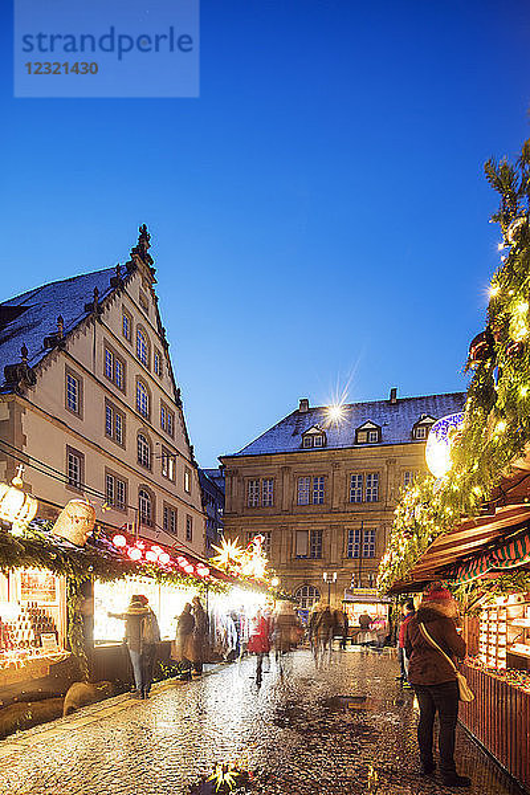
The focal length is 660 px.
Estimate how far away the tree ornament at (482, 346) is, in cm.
448.6
